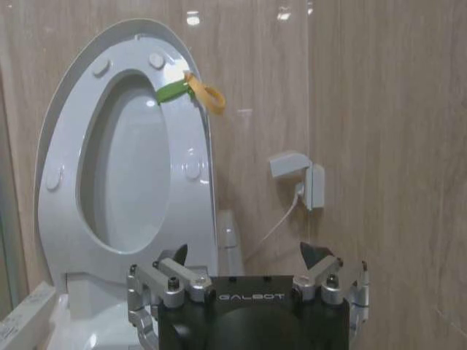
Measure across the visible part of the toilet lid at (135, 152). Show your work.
Real size: about 35.7 cm
Edge pixels: (37, 159), (209, 147)
Size in the image = sqrt((209 - 37)^2 + (159 - 147)^2) = 172 px
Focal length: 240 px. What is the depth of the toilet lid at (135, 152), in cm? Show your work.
Distance = focal length * real size / size in the image = 240 * 35.7 / 172 = 49.8 cm
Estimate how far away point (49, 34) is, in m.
0.781
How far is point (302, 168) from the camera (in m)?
0.679
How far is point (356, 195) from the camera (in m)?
0.495
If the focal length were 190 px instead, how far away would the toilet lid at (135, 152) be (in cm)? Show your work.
Distance = focal length * real size / size in the image = 190 * 35.7 / 172 = 39.4 cm
